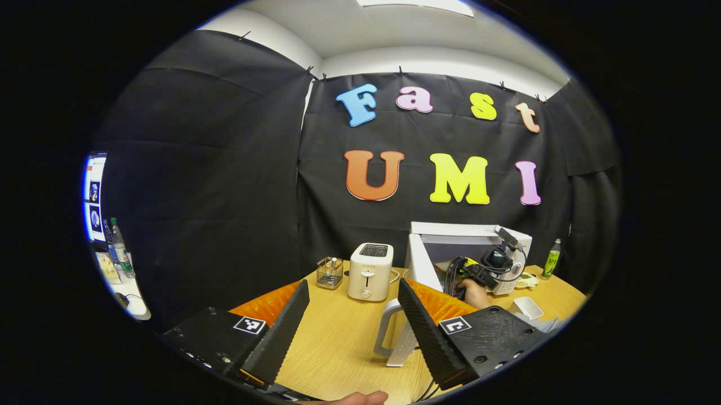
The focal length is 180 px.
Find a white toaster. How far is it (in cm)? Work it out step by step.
Position in the image: (372, 257)
Edge pixels: (349, 269), (390, 274)
Apparent size = √((390 - 349)² + (274 - 269)²) = 41 px
Real size ≈ 11.3 cm
Depth = focal length · real size / apparent size = 180 · 11.3 / 41 = 49.6 cm
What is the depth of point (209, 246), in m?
0.524
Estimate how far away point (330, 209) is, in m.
0.907
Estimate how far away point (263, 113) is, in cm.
67.6
